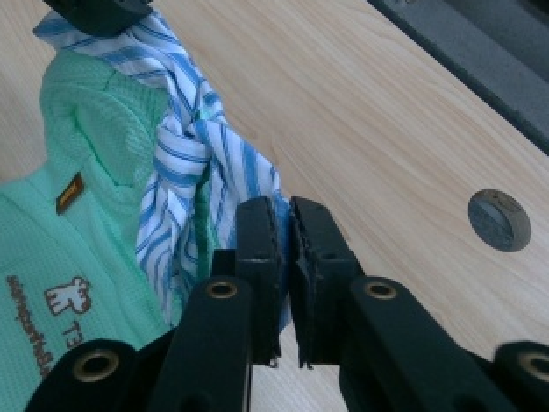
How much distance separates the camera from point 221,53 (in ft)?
0.980

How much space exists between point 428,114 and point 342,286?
278mm

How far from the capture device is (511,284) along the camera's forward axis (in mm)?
267

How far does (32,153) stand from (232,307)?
23.5cm

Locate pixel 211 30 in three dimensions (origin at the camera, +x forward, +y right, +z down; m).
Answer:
(0.306, -0.052, -0.143)

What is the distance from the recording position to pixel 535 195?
302 millimetres

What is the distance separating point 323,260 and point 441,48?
124.5 cm

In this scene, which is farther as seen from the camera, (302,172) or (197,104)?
(302,172)

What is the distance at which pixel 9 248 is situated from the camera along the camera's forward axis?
0.205 m

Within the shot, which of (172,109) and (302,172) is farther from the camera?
(302,172)

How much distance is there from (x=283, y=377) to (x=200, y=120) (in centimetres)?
16.6

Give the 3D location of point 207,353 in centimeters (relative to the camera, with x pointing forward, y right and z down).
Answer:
(5.4, -1.0, 2.1)

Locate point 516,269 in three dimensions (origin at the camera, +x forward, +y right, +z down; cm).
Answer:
(27.3, 16.6, 4.3)

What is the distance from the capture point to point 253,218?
8.5cm

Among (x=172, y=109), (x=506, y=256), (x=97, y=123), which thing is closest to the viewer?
(x=172, y=109)

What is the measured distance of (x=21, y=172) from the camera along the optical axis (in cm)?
23.0

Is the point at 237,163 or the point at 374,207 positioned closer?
the point at 237,163

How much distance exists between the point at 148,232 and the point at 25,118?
20.1cm

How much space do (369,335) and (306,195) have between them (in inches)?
8.02

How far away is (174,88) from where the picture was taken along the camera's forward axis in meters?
0.105

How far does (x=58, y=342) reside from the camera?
191 mm

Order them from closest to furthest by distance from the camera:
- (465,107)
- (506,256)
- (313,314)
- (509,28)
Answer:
(313,314)
(506,256)
(465,107)
(509,28)

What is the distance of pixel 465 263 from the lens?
26.7cm
